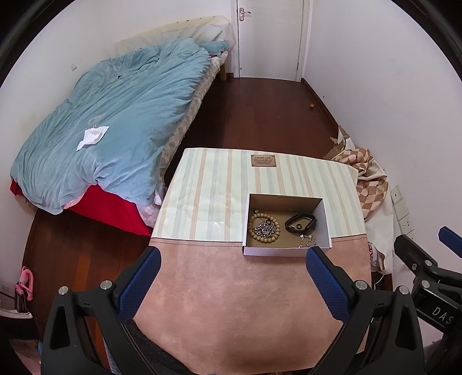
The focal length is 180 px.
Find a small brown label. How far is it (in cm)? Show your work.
Location: (259, 160)
Endpoints: (251, 160), (275, 160)
Apparent span = 275 - 251 = 24 px
True span: about 7.6 cm
Distance from the camera = focal length * true span / apparent span = 180 * 7.6 / 24 = 57.0 cm
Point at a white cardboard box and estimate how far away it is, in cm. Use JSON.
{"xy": [283, 207], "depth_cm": 41.4}
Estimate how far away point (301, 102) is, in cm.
163.4
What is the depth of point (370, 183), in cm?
72.1
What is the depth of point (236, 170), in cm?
51.3
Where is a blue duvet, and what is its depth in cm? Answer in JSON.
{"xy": [138, 94], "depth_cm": 61.3}
